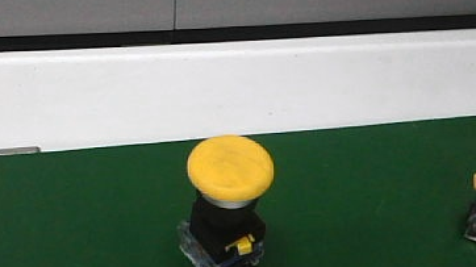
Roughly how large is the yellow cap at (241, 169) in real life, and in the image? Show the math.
Physical span ≈ 3.7 cm
Edges: (187, 169), (272, 169)
Span in the image = 272 - 187 = 85 px
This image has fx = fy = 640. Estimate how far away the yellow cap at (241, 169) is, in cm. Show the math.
Depth = focal length * physical span / span in the image = 640 * 3.7 / 85 = 27.9 cm
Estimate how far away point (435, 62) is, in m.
0.553
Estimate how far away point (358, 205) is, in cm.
36.2
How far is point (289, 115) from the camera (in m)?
0.508
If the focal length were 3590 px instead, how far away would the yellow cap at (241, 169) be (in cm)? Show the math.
Depth = focal length * physical span / span in the image = 3590 * 3.7 / 85 = 156.3 cm
